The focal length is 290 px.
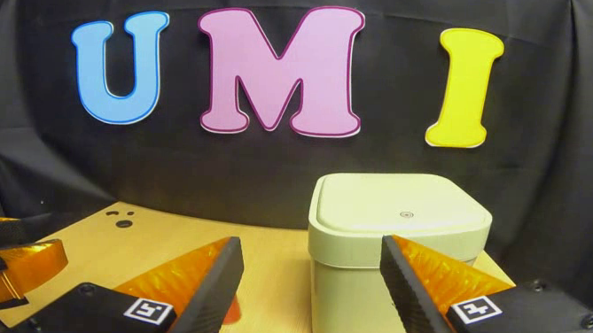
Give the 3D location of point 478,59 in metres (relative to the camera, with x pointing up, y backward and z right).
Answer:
(0.247, -0.488, 0.397)

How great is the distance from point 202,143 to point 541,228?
96.8cm

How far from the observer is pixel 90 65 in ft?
1.83

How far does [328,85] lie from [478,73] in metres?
0.34

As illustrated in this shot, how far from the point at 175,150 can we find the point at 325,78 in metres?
0.42

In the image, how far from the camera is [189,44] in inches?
21.70

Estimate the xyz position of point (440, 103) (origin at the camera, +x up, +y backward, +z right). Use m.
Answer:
(0.147, -0.552, 0.315)

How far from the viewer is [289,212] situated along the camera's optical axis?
749 millimetres

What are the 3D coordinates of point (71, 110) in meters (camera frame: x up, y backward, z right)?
(0.152, -0.644, -0.679)

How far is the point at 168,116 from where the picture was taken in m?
0.64

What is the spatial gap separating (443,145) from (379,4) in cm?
38.4

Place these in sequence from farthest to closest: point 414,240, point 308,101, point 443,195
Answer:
point 308,101 → point 443,195 → point 414,240

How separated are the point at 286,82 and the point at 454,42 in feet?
1.23

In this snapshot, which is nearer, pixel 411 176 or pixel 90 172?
pixel 411 176

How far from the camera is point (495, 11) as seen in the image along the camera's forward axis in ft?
1.42

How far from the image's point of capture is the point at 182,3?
50.5 cm

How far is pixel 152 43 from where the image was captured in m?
0.55

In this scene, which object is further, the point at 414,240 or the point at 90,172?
the point at 90,172

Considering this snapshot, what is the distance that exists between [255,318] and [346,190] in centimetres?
32.9

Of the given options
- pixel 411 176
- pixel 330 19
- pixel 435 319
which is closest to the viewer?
pixel 435 319

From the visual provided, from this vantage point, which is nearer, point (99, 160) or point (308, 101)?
point (308, 101)

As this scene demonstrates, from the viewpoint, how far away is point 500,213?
0.67 metres

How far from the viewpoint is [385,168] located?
0.65m
